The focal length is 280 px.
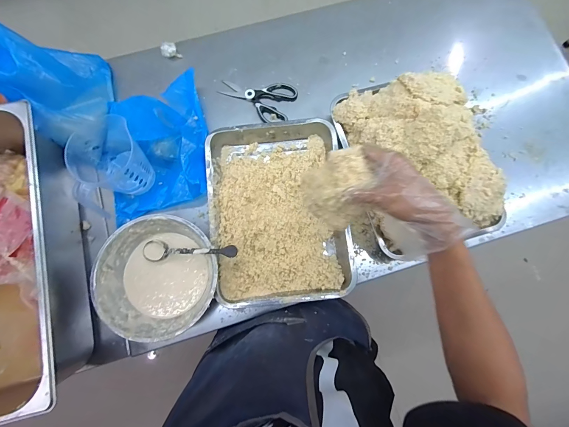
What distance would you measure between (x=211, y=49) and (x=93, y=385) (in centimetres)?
81.1

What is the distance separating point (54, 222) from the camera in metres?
0.57

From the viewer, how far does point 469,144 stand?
1.783 ft

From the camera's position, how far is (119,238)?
54.8cm

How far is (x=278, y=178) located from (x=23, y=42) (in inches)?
22.26

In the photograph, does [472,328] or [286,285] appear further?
[286,285]

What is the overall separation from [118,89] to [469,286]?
2.620 ft

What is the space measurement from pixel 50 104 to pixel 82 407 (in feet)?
2.04

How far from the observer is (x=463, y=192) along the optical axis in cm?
50.6

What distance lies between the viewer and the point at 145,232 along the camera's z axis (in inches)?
22.70

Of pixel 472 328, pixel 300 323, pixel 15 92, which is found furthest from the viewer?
pixel 15 92

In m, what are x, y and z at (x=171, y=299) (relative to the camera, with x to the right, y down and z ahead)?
(-0.233, 0.177, 0.573)

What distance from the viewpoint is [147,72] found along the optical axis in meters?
0.68

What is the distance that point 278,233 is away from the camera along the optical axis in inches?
23.26

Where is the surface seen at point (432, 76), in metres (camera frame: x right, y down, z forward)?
(0.302, -0.280, 0.567)

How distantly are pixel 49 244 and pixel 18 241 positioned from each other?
0.06m

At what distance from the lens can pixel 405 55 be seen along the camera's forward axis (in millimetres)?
709

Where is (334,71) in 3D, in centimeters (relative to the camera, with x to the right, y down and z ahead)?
(12.4, -35.3, 69.3)

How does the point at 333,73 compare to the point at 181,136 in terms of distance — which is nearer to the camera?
the point at 181,136

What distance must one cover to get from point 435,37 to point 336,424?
89.5 cm

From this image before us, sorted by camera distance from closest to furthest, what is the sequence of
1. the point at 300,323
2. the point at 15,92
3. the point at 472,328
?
the point at 472,328 → the point at 300,323 → the point at 15,92

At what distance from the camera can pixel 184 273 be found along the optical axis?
583 millimetres
